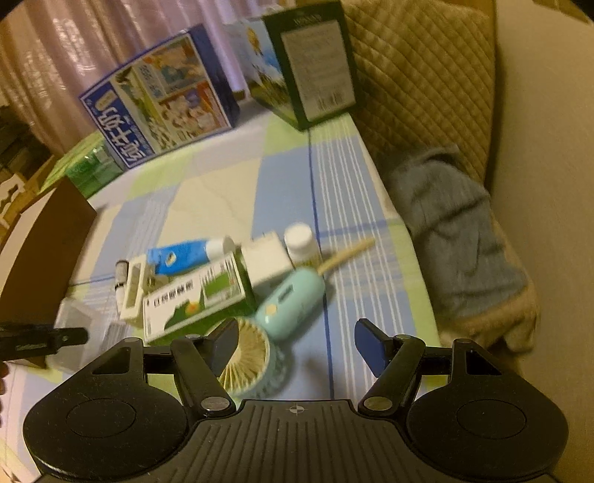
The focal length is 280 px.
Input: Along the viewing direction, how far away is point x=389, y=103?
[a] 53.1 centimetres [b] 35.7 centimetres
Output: [a]
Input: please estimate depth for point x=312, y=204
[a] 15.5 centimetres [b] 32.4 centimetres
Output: [b]
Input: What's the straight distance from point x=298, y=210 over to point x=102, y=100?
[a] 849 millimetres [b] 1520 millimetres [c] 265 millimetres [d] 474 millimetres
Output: [d]
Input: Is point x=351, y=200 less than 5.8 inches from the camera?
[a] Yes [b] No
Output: [b]
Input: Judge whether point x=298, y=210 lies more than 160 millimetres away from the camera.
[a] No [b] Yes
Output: [b]
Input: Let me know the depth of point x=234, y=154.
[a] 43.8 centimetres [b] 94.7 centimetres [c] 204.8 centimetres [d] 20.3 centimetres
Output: [a]
